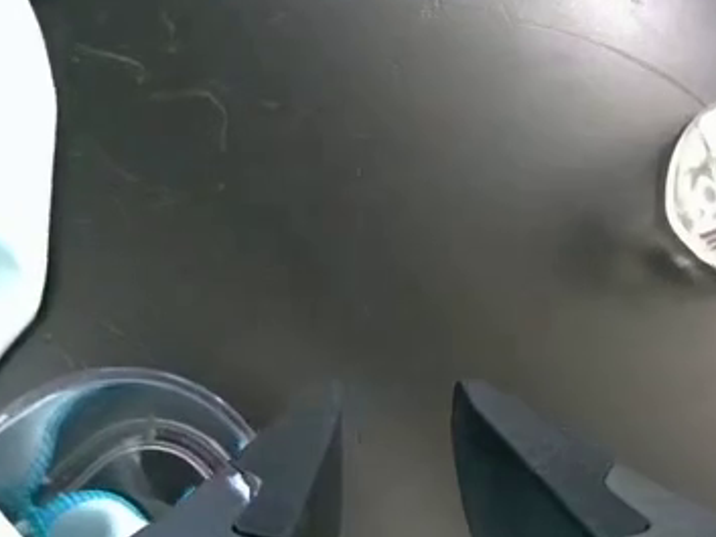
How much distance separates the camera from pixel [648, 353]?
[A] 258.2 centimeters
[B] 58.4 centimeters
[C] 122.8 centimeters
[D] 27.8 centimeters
D
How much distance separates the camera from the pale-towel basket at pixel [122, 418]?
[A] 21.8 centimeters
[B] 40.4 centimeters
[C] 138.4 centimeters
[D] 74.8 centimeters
A
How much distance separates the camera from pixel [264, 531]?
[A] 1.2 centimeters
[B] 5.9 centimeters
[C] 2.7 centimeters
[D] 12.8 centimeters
B
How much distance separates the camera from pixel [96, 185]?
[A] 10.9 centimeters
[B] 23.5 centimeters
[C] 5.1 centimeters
B
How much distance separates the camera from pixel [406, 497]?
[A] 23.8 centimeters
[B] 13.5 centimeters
A
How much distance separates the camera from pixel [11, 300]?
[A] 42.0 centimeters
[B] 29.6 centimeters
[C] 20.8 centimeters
C
